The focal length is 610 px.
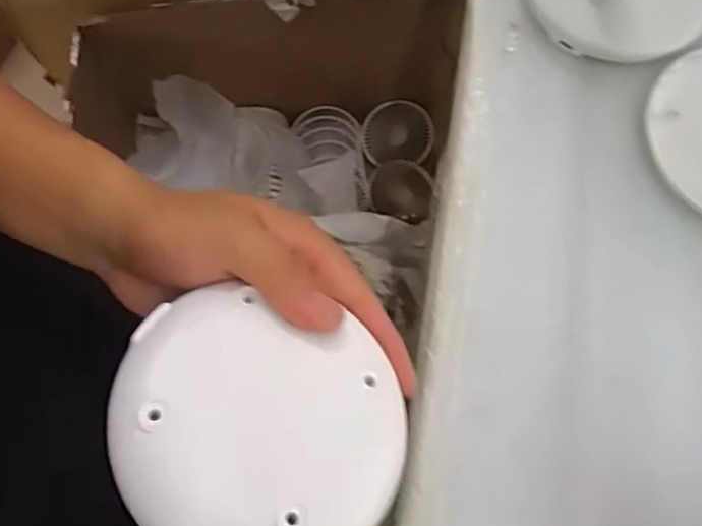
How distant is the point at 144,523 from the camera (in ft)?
0.683

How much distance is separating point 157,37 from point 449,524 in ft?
2.411

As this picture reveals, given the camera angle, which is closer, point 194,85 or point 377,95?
point 194,85

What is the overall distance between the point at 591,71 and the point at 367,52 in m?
0.583

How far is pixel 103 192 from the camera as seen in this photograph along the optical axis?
0.267 metres

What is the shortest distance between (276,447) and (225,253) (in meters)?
0.075

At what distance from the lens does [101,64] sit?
83.8 centimetres

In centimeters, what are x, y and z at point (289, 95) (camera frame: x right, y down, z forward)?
(-10.6, -28.6, 99.5)

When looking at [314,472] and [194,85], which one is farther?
[194,85]

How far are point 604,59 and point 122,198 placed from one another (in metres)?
0.281

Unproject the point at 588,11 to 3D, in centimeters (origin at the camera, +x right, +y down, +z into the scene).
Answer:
(13.9, -14.9, 35.2)

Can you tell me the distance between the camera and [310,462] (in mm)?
222

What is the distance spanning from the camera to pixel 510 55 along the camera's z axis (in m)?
0.363

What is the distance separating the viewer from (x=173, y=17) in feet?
2.529

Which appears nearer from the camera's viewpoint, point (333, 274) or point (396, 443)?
point (396, 443)

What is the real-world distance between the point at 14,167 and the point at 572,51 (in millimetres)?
318

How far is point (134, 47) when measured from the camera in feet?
2.689

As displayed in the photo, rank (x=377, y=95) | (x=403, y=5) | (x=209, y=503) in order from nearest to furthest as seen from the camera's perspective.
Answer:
(x=209, y=503) → (x=403, y=5) → (x=377, y=95)

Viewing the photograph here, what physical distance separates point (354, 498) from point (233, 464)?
4.3 centimetres

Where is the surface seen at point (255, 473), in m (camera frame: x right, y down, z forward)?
(-0.033, 0.071, 0.217)

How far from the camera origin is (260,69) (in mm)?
916

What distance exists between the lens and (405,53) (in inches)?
35.20

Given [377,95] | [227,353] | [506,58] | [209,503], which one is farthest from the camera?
[377,95]
